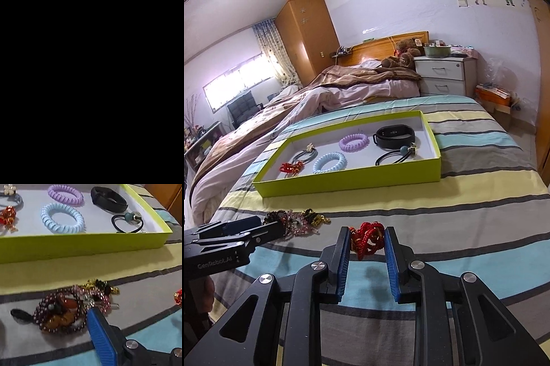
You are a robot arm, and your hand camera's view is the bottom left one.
Tell me if the flower seen at (x=4, y=197) is farther away than the green box seen at (x=53, y=250). (Y/N) -> Y.
Tell me if the round bead seen at (x=128, y=215) is farther away than the surface at (x=93, y=314). (Y/N) -> Y.
Tell me if the surface at (x=148, y=235) is farther away than the surface at (x=174, y=213). (Y/N) -> N.
Tell me if the surface at (x=66, y=319) is farther away than the surface at (x=146, y=315). (Y/N) -> N.
Tell me if the surface at (x=13, y=265) is farther away than the surface at (x=161, y=225). (Y/N) -> N.
Compute the norm of the vector from the flower seen at (x=4, y=197) to the round bead seen at (x=128, y=215). I need it in centimetres. Round it. -> It comes to 18 cm.
Measure how far the green box seen at (x=53, y=250) and the surface at (x=13, y=265) are from each other. I need it in centimetres. Round it. -> I'd say 4 cm.
